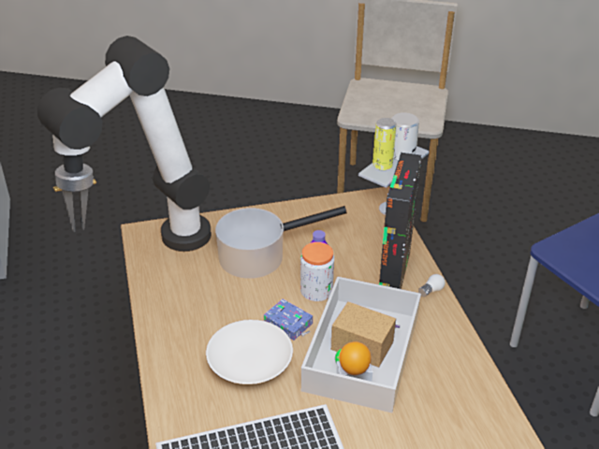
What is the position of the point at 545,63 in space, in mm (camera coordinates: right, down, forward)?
(1211, -796, 3987)

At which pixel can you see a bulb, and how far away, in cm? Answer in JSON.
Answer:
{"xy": [431, 285], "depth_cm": 196.4}

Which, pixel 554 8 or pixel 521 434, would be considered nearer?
pixel 521 434

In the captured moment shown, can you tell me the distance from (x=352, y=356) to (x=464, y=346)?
0.322 metres

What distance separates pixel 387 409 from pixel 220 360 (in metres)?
0.384

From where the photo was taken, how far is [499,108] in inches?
164.75

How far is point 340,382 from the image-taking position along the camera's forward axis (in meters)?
1.687

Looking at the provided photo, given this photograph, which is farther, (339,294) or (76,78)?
(76,78)

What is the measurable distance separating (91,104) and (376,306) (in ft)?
2.636

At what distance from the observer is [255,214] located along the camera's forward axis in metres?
2.110

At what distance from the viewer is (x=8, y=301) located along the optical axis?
317.2 cm

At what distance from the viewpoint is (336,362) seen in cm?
177.7

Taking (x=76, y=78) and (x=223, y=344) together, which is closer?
(x=223, y=344)

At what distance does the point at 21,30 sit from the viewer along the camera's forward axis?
450.2cm

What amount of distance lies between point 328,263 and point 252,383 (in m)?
0.350

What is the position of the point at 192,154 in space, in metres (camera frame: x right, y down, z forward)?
(-0.531, -0.346, 4.009)

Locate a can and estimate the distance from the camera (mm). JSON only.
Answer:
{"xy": [405, 134], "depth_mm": 2107}

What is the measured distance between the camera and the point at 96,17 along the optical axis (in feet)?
14.283

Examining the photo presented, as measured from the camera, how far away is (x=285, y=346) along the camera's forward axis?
180.8cm
